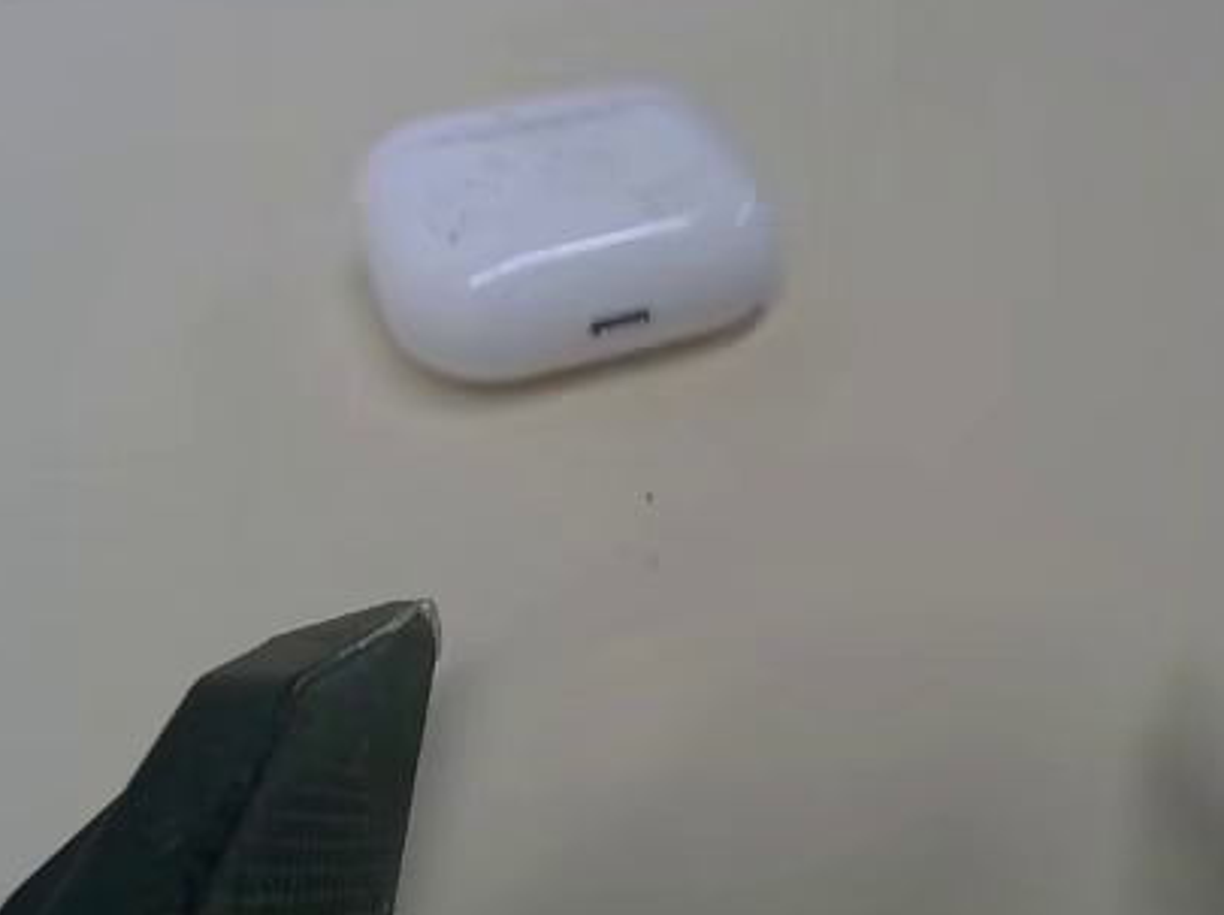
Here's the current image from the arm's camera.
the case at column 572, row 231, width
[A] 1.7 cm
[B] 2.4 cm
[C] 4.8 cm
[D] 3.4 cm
C
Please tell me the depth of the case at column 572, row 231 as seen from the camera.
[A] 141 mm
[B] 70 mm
A
